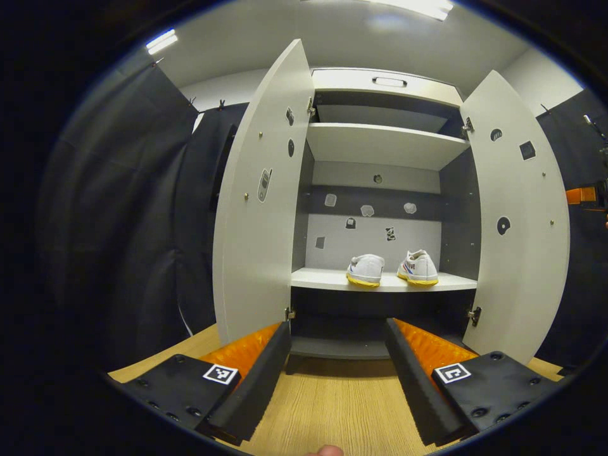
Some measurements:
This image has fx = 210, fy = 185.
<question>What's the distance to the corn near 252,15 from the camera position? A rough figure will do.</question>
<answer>I can't spot any corn.</answer>
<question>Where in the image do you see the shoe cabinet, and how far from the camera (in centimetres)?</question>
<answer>386,142, 51 centimetres</answer>
